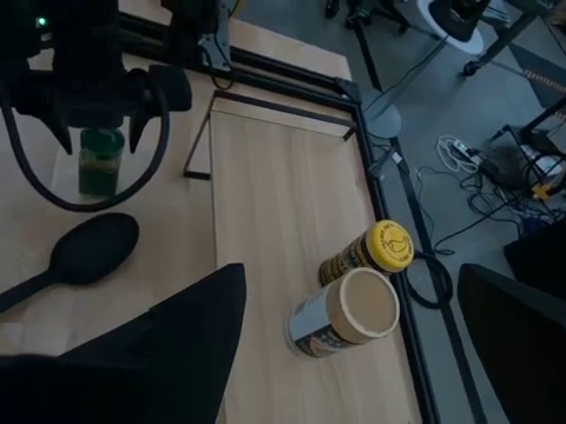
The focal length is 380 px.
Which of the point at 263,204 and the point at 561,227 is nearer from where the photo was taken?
the point at 263,204

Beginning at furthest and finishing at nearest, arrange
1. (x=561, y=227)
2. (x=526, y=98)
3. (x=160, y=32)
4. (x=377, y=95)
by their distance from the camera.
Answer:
(x=526, y=98), (x=377, y=95), (x=561, y=227), (x=160, y=32)

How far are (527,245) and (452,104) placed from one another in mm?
1160

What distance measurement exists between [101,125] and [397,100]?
2.255 meters

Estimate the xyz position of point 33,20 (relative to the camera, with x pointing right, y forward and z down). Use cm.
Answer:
(-17.2, 28.1, -13.3)

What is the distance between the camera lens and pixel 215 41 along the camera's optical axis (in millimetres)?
722

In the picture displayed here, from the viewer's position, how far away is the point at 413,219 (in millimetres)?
1895

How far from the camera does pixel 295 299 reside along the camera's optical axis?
1.347ft

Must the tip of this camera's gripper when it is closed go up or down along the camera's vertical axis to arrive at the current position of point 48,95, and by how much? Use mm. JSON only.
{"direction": "up", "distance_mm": 127}

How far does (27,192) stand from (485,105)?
308.3 cm

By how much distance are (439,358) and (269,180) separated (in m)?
1.445

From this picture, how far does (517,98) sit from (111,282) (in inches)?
141.30

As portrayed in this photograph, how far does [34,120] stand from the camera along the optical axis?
547mm

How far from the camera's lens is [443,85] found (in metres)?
2.691

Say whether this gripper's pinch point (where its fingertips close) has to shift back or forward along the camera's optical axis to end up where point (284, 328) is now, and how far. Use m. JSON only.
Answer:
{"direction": "forward", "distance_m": 0.283}

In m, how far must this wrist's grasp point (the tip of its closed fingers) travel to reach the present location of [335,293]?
0.207

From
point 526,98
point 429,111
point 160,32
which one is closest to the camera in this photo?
point 160,32

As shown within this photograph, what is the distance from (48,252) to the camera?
1.562 feet

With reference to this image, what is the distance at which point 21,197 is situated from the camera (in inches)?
19.45

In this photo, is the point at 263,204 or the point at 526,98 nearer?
the point at 263,204

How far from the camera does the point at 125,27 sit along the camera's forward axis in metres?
0.676

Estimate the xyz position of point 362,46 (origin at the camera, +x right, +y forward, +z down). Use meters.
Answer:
(0.522, 2.466, -1.080)

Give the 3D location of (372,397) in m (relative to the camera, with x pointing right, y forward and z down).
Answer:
(0.093, 0.393, 0.194)

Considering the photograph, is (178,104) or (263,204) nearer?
(178,104)

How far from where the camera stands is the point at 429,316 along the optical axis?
1.648 meters

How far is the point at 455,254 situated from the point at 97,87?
1.905m

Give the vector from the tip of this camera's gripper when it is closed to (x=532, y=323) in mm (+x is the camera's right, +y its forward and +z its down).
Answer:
(29, -37, 3)
